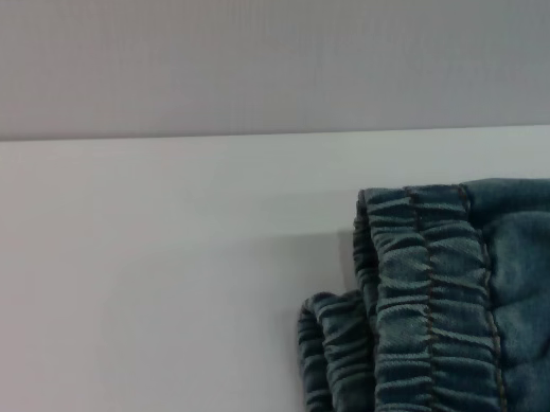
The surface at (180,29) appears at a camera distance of 29.1 centimetres.
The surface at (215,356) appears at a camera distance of 24.3 centimetres.
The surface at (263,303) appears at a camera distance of 26.1 centimetres.
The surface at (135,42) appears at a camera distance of 29.4 centimetres.
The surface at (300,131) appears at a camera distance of 34.4 centimetres.
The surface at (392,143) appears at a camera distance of 34.0 centimetres.
